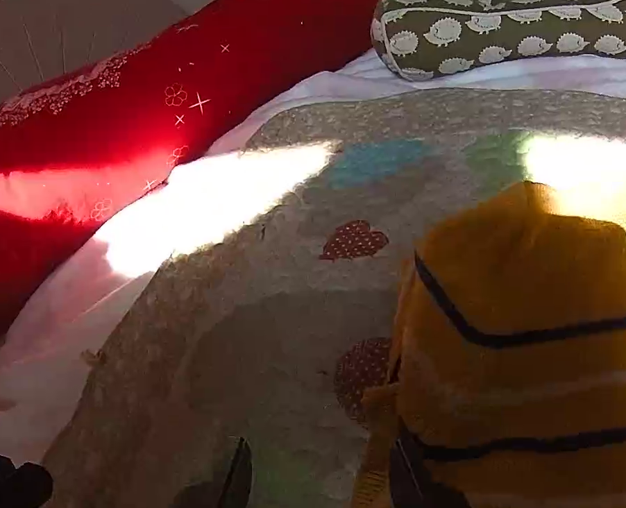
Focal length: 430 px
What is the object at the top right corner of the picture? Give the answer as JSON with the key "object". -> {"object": "green cushion with a pale hedgehog print"}
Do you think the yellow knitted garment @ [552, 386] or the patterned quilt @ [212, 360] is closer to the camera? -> yellow knitted garment
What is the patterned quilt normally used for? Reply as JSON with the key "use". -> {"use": "covering a bed and keeping a person warm"}
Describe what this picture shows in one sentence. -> A mustard-yellow piece of fabric with dark stripes lies on a patterned quilt, with a red cushion and a green hedgehog-print cushion behind it and bright patches of sunlight across the scene.
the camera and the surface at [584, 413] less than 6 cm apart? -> No.
